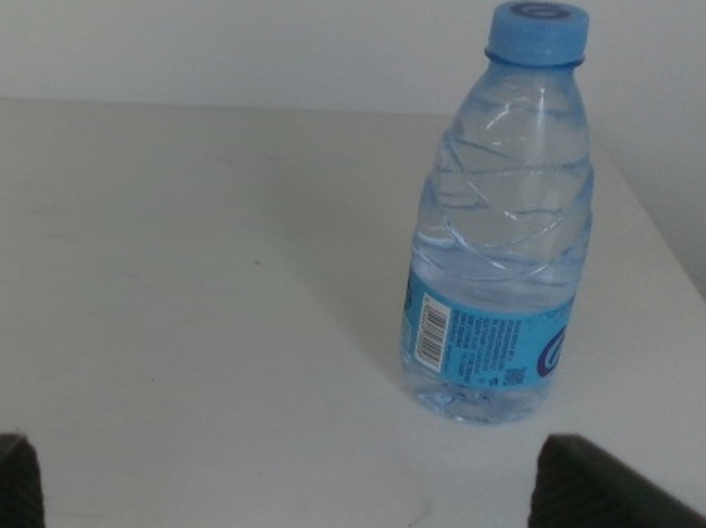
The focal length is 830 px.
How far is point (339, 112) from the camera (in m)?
0.633
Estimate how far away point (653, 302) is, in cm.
42.8
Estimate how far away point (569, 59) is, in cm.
27.3
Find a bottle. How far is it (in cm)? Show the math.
Position in the image: (505, 212)
Endpoints: (467, 421), (544, 2)
Span in pixels = sqrt((544 - 467)**2 + (421 - 2)**2) = 426 px
Actual span ~ 16.3 cm
Distance from the camera = focal length * actual span / span in pixels = 830 * 16.3 / 426 = 31.8 cm
